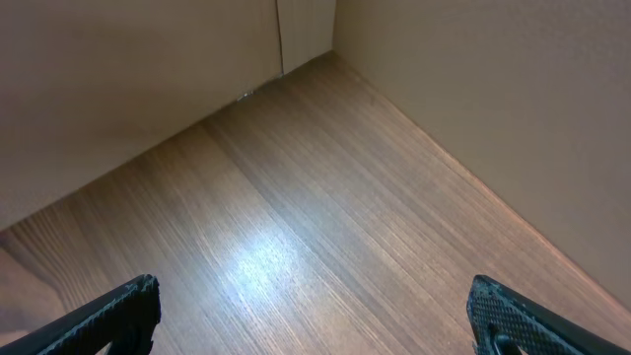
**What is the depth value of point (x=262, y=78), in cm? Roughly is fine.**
58 cm

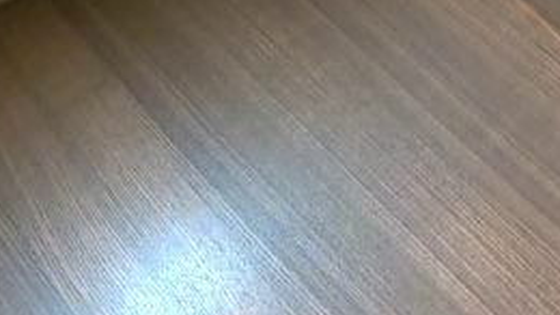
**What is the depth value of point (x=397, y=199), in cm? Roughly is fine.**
46 cm

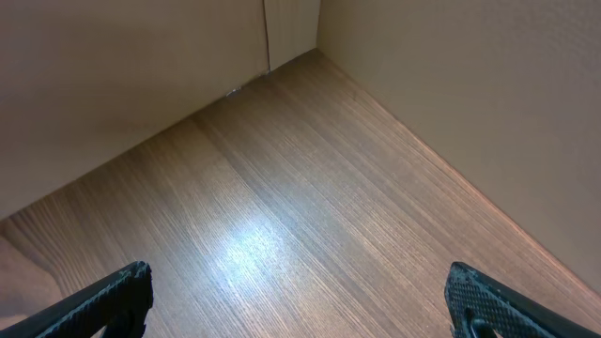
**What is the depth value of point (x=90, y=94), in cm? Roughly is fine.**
41 cm

